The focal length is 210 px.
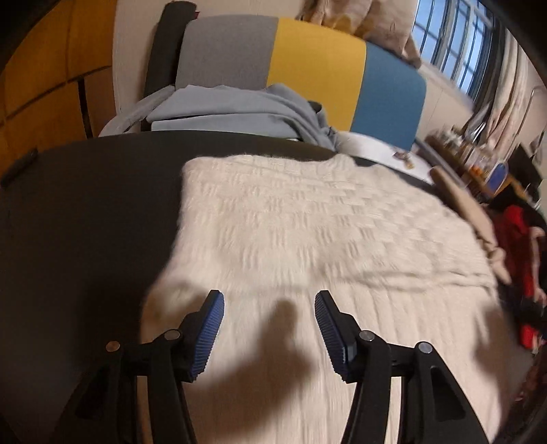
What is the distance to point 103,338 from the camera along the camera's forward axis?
0.111m

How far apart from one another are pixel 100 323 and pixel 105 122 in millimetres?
1245

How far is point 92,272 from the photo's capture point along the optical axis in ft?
0.465

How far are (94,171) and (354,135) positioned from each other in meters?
0.808

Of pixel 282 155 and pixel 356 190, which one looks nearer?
pixel 356 190

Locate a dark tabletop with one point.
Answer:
(85, 222)

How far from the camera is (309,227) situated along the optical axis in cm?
16.7

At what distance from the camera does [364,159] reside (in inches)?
14.45

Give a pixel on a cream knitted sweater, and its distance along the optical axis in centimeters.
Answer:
(307, 232), 16.4 centimeters

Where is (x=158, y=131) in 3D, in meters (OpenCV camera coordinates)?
(-0.206, -0.198, 0.318)

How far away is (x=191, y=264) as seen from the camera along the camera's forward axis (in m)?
0.138

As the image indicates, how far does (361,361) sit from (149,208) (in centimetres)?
22.7

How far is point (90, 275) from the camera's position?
13.9 centimetres

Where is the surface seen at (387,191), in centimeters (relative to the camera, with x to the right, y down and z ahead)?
(15.9, -6.3, 24.7)

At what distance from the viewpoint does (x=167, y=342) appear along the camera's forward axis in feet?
0.228

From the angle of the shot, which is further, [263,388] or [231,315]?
[231,315]

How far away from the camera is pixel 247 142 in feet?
1.046

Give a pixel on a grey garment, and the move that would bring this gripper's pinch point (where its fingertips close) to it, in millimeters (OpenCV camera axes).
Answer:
[239, 109], offset (-85, -403, 389)

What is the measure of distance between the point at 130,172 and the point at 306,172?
234 mm

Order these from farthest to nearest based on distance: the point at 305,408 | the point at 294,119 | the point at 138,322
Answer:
1. the point at 294,119
2. the point at 138,322
3. the point at 305,408
